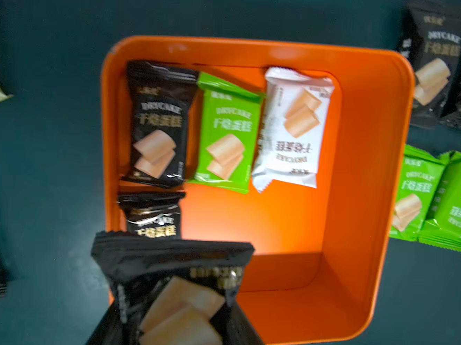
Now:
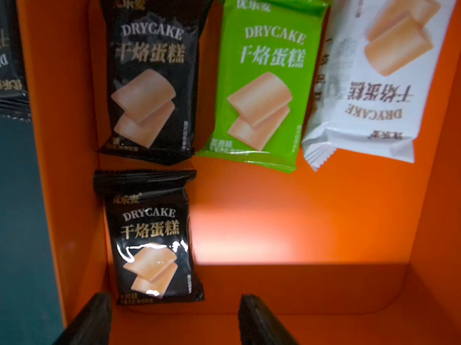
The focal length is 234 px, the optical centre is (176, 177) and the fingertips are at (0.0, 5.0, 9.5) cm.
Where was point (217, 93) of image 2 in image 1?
[200, 145]
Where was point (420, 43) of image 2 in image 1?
[313, 121]
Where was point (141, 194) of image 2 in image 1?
[150, 208]
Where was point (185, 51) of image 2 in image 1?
[181, 120]
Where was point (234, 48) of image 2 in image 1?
[210, 119]
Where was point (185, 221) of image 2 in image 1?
[179, 226]
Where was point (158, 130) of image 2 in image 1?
[164, 167]
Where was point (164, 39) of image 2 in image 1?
[169, 112]
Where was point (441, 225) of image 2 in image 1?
[334, 226]
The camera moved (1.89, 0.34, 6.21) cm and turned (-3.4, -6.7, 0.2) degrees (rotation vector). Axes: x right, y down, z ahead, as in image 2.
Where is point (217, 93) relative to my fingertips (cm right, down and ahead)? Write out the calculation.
Same point in image 1: (200, 145)
Lens distortion: small
Without the rotation = (200, 145) rotated by (3.4, 6.7, -0.2) degrees = (228, 130)
Shift in y = 130 - 93 = 37 px
Pixels from centre = 130 - 177 = -47 px
Depth = (focal length * move down - pixels from centre * move ahead) / shift = (234 * 0.34 - (-47) * 6.21) / 37 = (79.56 - (-291.87)) / 37 = 371.43 / 37 = 10.0 cm
Right of the camera ≈ 1.8 cm
Down from the camera ≈ -3.4 cm
Offset = (right, down, depth) - fingertips = (1.8, -3.4, 10.0) - (0.0, 5.0, 9.5) = (1.8, -8.4, 0.5) cm
Is that point where the fingertips would close? no
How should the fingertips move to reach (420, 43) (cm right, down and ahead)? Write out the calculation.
Same point in image 1: (313, 121)
Lens distortion: small
Without the rotation = (313, 121) rotated by (3.4, 6.7, -0.2) degrees = (355, 100)
Shift in x = 355 - 420 = -65 px
Pixels from centre = 355 - 176 = 179 px
Depth = (focal length * move right - pixels from centre * move ahead) / shift = (234 * 1.89 - 179 * 6.21) / (-65) = (442.26 - 1111.59) / (-65) = -669.33 / (-65) = 10.3 cm
Right of the camera ≈ 10.8 cm
Down from the camera ≈ -5.6 cm
Offset = (right, down, depth) - fingertips = (10.8, -5.6, 10.3) - (0.0, 5.0, 9.5) = (10.8, -10.6, 0.8) cm
Is that point where the fingertips would close? no
